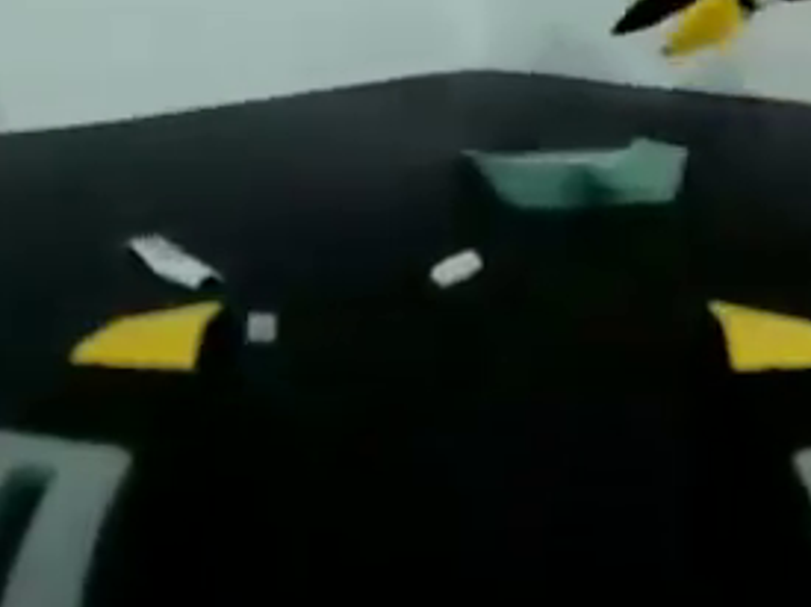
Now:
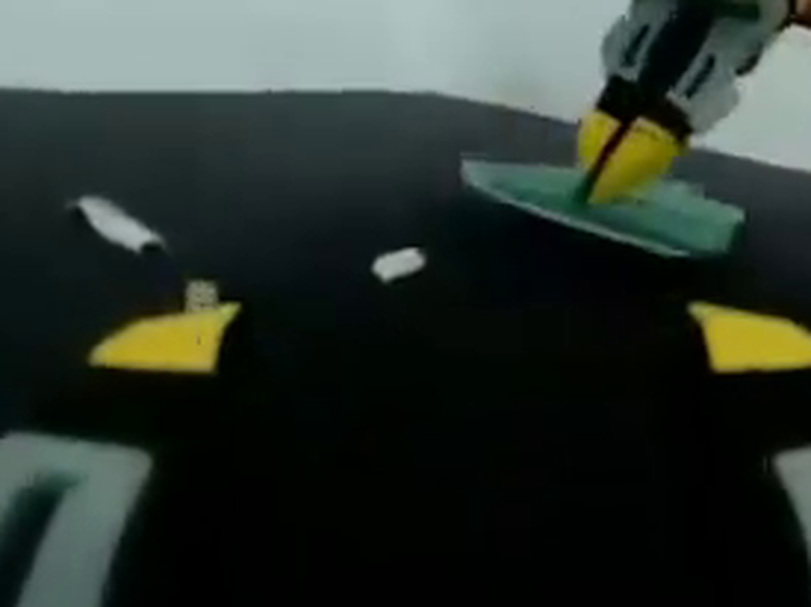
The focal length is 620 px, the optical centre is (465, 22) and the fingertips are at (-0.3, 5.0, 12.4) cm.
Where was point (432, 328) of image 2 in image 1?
[450, 328]
